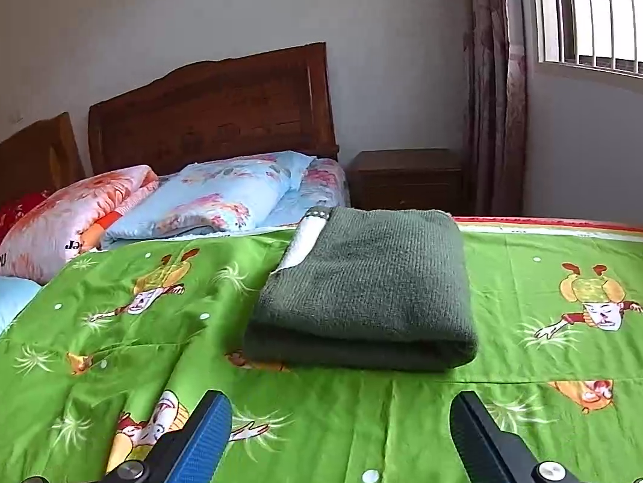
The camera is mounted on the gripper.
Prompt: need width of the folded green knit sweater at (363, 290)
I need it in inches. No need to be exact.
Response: Something like 8 in.

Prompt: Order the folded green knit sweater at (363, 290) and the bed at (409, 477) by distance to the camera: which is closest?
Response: The bed is closer to the camera.

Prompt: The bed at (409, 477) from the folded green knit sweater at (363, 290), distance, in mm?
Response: About 172 mm, straight-line.

